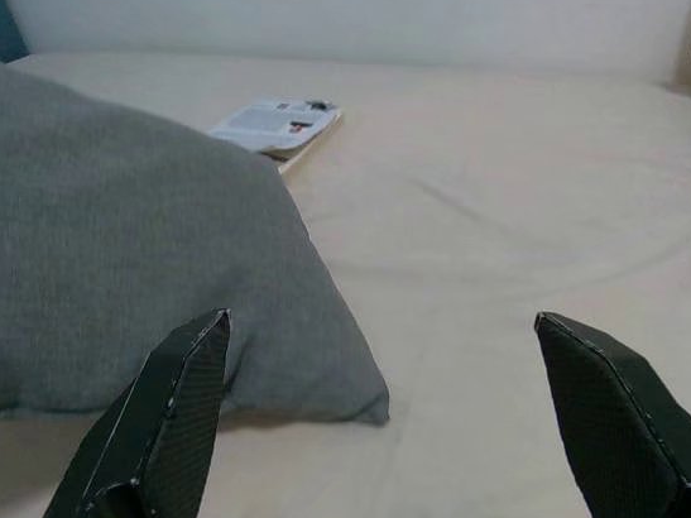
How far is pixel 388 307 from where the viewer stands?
0.398m

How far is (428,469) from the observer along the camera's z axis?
0.958 ft

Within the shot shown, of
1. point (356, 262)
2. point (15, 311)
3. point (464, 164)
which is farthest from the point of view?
point (464, 164)

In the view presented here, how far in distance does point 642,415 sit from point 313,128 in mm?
588

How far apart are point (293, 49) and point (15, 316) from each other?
78.9cm

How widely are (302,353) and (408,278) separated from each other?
181mm

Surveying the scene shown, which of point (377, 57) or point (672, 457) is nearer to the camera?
point (672, 457)

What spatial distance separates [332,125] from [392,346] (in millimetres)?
375

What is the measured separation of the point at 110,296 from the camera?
221 mm

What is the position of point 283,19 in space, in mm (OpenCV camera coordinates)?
(-104, -403, 860)

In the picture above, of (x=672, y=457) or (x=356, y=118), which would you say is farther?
(x=356, y=118)

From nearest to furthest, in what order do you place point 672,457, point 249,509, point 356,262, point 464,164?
point 672,457 < point 249,509 < point 356,262 < point 464,164

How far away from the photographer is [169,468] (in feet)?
0.244

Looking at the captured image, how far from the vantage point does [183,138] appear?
0.906 ft

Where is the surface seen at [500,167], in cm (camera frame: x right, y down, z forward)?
(17.2, -10.2, 56.8)

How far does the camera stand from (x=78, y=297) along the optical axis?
0.691 ft

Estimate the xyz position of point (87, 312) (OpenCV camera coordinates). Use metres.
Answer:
(-0.108, 0.022, 0.213)

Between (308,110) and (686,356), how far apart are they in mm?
502

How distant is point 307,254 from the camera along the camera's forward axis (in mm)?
300

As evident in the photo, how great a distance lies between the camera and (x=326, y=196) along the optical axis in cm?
53.0

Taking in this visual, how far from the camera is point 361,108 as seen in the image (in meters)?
0.708

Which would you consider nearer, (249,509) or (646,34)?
(249,509)

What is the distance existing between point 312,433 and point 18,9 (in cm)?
105.2
